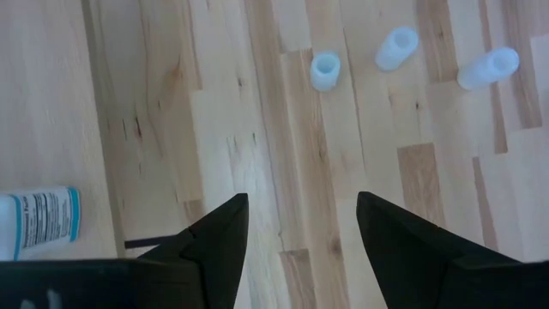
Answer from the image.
Which way and how far, horizontally and vertically, to line the fingers up with the blue-edged label near <39, 224>? Roughly is fine. -> Move 19 cm left and 6 cm down.
What is the depth value of the blue-edged label near <39, 224>? Roughly is fine. -> Depth: 20 cm.
